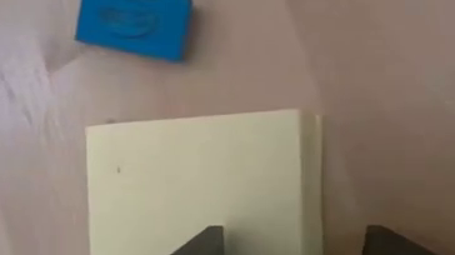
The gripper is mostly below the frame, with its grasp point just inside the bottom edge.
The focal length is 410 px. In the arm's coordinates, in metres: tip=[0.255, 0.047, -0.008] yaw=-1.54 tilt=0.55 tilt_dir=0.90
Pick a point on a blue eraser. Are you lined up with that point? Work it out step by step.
Blue eraser: pixel (133, 21)
Going straight down, the gripper lands at: (301, 249)
Error right in the image ≈ -0.054 m
Error up in the image ≈ 0.068 m
Image right, in the arm's axes = (cos(yaw), sin(yaw)) = (cos(-1.54), sin(-1.54)) = (0.031, -1.000)
Image up, in the arm's axes = (-sin(yaw), cos(yaw)) = (1.000, 0.031)
Move = error right × image right + error up × image up = -0.054 × (0.031, -1.000) + 0.068 × (1.000, 0.031) = (0.066, 0.056) m
New position = tip + move = (0.255, 0.047) + (0.066, 0.056) = (0.321, 0.103) m
Length of the move = √(0.066² + 0.056²) = 0.087 m
Lined up (within 0.02 m)? 0.087 ≥ 0.02, so no
